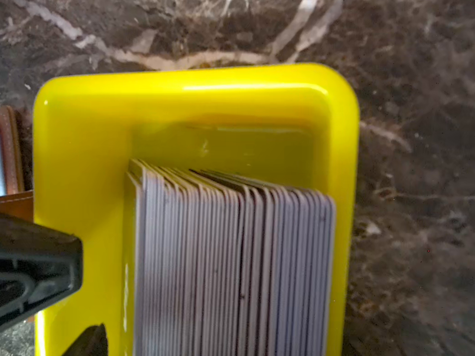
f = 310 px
(1) Is the yellow tray at (81, 167) on the left or right of the gripper as seen in the photo?
Solution: left
(2) Teleop check: in the wrist view, should I jog up or down to line up with the yellow tray at (81, 167), and how far (centimeters)? Leave out the unit. Positive means up.
Solution: +3.9
(3) In gripper-forward terms, how far away is the yellow tray at (81, 167) from the tips (centimeters)? Leave out the unit.
Solution: 3.6
